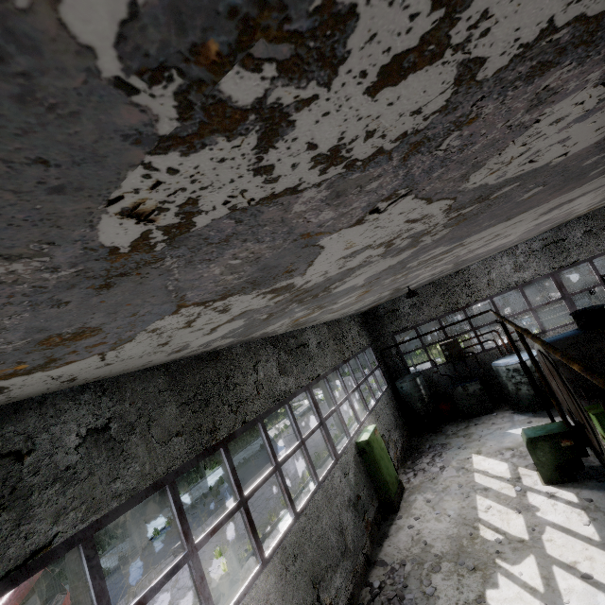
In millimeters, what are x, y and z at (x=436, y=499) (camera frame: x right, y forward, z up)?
(4405, 9961, -6490)

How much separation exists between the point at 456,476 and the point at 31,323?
1286 cm

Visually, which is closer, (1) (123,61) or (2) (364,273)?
(1) (123,61)

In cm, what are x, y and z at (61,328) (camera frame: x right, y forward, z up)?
(-174, 219, -19)

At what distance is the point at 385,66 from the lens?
1.08 metres

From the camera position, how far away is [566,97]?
1.88 metres

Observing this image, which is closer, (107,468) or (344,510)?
(107,468)

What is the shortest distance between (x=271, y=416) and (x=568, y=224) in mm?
34038

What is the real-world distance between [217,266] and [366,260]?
2448mm

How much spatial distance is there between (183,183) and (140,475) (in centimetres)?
506

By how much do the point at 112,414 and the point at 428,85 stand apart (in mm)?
5550

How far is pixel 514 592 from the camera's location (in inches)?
242

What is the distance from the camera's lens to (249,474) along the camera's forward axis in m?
20.7

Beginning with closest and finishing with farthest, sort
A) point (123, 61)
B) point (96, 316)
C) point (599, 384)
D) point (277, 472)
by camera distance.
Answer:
point (123, 61) < point (96, 316) < point (599, 384) < point (277, 472)

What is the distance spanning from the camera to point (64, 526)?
3.74 metres

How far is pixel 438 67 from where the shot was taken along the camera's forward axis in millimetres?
1191

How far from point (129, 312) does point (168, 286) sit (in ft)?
1.56

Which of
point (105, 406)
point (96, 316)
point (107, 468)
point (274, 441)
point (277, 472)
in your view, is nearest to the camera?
point (96, 316)

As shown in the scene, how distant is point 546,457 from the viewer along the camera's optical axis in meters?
8.60

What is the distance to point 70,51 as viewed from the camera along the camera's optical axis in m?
0.68

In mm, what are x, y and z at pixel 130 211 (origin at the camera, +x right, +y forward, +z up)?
(-726, 1279, 386)

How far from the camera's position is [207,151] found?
3.71 feet

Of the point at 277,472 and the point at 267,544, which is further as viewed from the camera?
the point at 267,544
